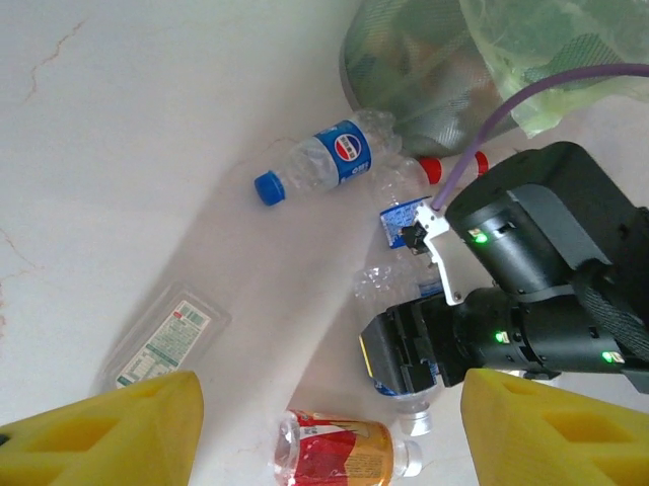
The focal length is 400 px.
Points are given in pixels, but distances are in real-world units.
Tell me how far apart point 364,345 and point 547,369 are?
13.6cm

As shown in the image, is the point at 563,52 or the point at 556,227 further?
the point at 563,52

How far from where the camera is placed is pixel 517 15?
25.5 centimetres

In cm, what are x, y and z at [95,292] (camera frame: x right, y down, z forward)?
(-19.2, 4.2, 33.1)

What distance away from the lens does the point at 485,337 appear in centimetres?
25.5

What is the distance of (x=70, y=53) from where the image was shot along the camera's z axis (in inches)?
14.23

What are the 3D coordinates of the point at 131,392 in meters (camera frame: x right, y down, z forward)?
(-0.039, 0.030, 0.080)

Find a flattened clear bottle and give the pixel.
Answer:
(162, 339)

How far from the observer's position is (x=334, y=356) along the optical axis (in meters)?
0.397

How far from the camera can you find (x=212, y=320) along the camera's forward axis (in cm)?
30.9

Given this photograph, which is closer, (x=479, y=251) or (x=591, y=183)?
(x=591, y=183)

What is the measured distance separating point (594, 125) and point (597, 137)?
0.021 m

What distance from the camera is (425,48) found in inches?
13.56

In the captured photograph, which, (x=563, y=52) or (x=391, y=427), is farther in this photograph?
(x=391, y=427)

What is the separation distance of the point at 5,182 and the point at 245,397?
27.0 cm

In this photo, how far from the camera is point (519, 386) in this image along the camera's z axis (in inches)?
3.19

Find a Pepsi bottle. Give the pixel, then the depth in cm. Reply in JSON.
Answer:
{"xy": [330, 157], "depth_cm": 38.0}

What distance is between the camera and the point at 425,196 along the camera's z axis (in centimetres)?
46.3

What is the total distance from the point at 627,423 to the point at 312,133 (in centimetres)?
40.9
